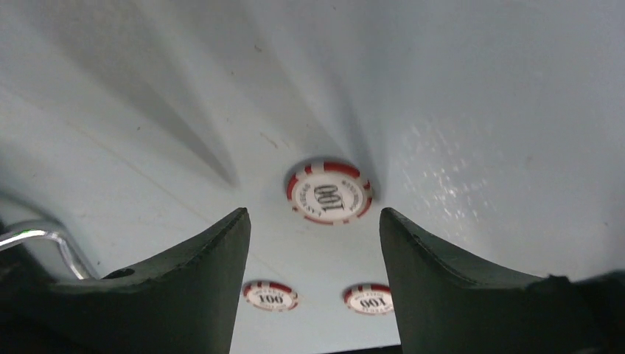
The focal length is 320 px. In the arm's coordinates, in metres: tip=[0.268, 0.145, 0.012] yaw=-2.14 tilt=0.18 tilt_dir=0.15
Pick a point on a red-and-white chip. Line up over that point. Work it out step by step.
Red-and-white chip: at (329, 189)
Spot straight below the gripper: (315, 203)
Error right in the image: about 0.007 m
Error up in the image: about 0.009 m
Image right, in the arm's axes = (cos(yaw), sin(yaw)) = (cos(-2.14), sin(-2.14)) = (-0.539, -0.842)
Image up, in the arm's axes = (-sin(yaw), cos(yaw)) = (0.842, -0.539)
Move = error right * image right + error up * image up = 0.007 * (-0.539, -0.842) + 0.009 * (0.842, -0.539) = (0.004, -0.011) m
Target = tip + move = (0.268, 0.145) + (0.004, -0.011) = (0.272, 0.134) m
Distance to move = sqrt(0.004^2 + (-0.011)^2) = 0.012 m
Lined up before moving (within 0.02 m)? 0.012 < 0.02, so yes
